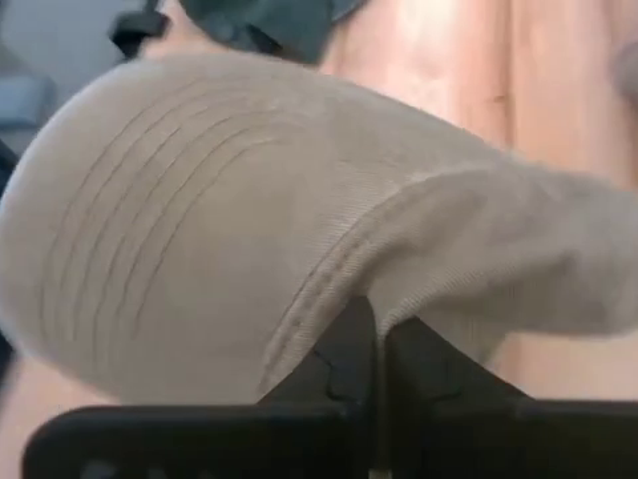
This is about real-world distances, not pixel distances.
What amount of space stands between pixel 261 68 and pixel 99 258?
0.226 feet

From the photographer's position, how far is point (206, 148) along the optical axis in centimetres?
11.2

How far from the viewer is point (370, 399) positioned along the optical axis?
0.209 ft

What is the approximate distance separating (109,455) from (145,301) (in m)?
0.076

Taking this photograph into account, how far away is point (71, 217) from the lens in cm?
10.9

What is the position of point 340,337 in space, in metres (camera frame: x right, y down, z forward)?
(0.004, 0.018, 0.080)

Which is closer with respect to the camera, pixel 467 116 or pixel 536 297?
pixel 536 297

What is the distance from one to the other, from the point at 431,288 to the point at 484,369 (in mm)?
29

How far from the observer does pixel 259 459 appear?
0.036 metres

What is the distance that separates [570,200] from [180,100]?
109mm

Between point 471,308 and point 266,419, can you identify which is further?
point 471,308

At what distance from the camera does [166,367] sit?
0.110 meters

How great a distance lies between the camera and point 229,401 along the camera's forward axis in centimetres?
10.9

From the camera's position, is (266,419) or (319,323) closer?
(266,419)

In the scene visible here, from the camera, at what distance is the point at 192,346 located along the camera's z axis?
0.107 metres

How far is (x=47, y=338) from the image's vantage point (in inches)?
4.52

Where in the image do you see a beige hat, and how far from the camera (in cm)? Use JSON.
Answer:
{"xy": [215, 228], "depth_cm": 10.7}

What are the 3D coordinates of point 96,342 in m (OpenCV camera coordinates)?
(-0.057, 0.027, 0.112)
